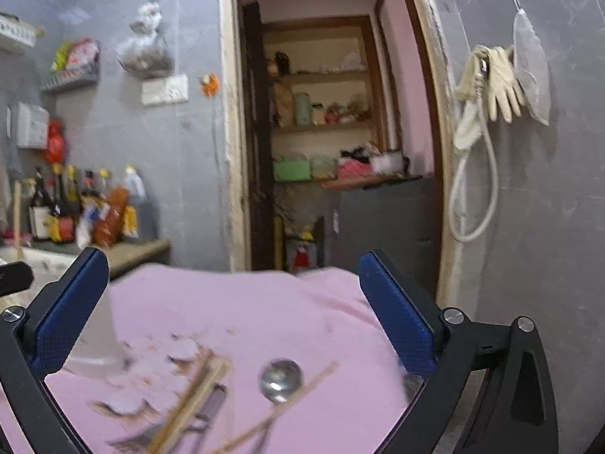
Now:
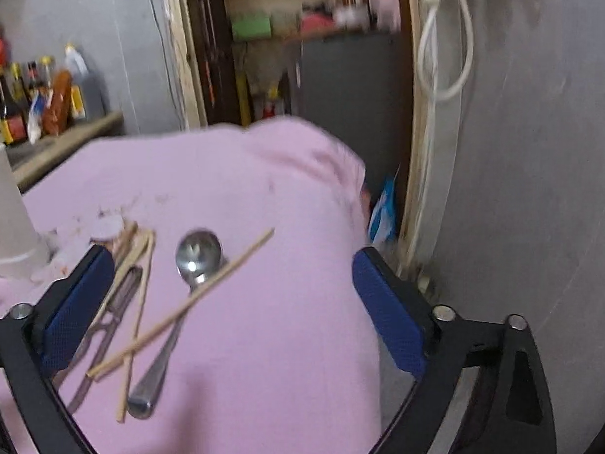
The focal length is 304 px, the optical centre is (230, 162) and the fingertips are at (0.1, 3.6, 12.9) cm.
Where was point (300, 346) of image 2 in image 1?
[367, 440]
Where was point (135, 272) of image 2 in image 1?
[220, 390]
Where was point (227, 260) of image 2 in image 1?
[301, 383]
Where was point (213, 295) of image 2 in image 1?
[295, 409]
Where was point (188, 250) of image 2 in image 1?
[273, 374]
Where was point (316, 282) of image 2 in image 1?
[376, 398]
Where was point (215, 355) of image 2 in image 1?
[299, 453]
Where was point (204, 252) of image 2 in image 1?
[288, 376]
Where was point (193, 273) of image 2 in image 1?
[277, 392]
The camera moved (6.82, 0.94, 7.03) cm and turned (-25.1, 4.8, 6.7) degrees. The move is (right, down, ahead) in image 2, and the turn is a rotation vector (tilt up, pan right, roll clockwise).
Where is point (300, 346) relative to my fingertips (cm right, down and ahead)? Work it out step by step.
Match in image 1: (367, 440)
Lens distortion: too large to triangulate
Depth by eye: about 15.5 cm
Right of the camera: about 4.2 cm
Down from the camera: about 11.1 cm
From the fingertips = (right, down, depth) - fingertips = (4.2, 11.1, 15.5) - (0.1, 3.6, 12.9) = (4.1, 7.5, 2.6) cm
Would the fingertips close on that exact spot? no
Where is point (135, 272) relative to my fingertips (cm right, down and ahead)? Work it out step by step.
Match in image 1: (220, 390)
Lens distortion: too large to triangulate
Depth by eye: about 24.4 cm
Right of the camera: about -8.3 cm
Down from the camera: about 9.6 cm
From the fingertips = (right, down, depth) - fingertips = (-8.3, 9.6, 24.4) - (0.1, 3.6, 12.9) = (-8.4, 6.0, 11.5) cm
Would the fingertips close on that exact spot? no
